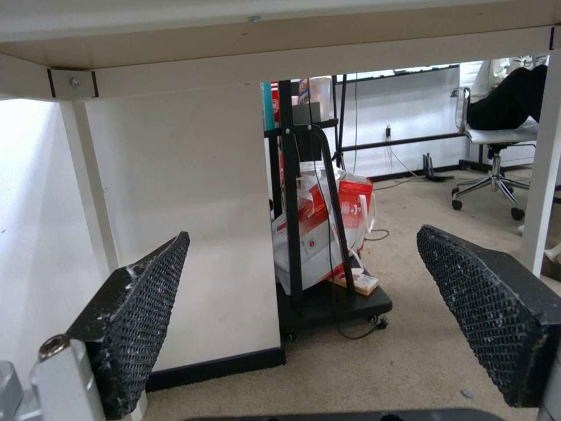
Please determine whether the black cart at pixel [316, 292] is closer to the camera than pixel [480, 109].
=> yes
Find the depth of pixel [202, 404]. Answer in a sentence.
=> From where the picture was taken, pixel [202, 404] is about 82.9 centimetres away.
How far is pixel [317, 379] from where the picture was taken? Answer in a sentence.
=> In camera coordinates, pixel [317, 379] has a depth of 87.1 centimetres.
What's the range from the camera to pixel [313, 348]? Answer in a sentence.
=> The z-distance from the camera to pixel [313, 348] is 98.5 centimetres.
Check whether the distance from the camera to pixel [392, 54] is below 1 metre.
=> yes
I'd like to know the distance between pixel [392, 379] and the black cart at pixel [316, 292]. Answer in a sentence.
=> distance from pixel [392, 379] to the black cart at pixel [316, 292] is roughly 36.4 centimetres
